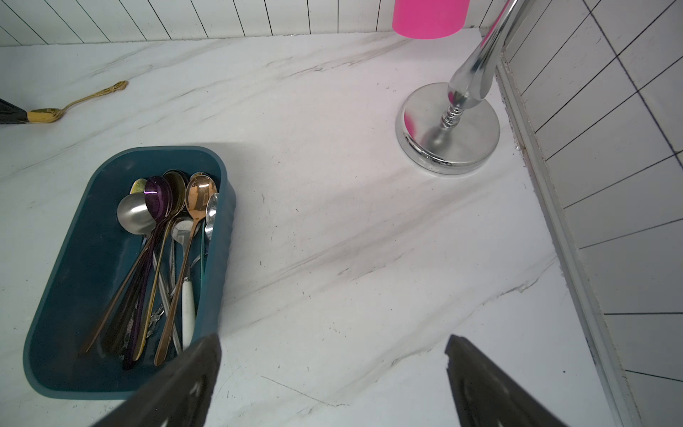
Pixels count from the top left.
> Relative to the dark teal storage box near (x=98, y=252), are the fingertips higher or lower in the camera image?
lower
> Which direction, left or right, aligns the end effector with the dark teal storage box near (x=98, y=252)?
left
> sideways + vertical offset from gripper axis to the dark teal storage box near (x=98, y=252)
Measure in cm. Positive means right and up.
[-28.4, -8.1]
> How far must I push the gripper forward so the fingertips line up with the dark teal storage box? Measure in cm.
17.3
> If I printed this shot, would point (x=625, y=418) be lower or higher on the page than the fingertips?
lower
